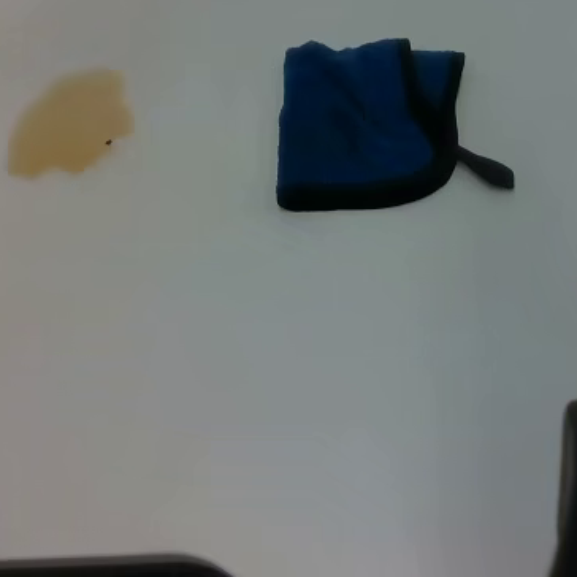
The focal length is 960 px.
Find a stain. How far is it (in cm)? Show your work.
Position in the image: (73, 124)
Edge pixels: (12, 173), (122, 83)
Size in the image = √((122 − 12)² + (173 − 83)²) = 142 px
Actual size ≈ 8.7 cm
Distance from the camera = focal length × actual size ÷ size in the image = 960 × 8.7 ÷ 142 = 58.8 cm
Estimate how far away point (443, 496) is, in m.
0.455
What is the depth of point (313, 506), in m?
0.457
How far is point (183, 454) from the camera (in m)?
0.475
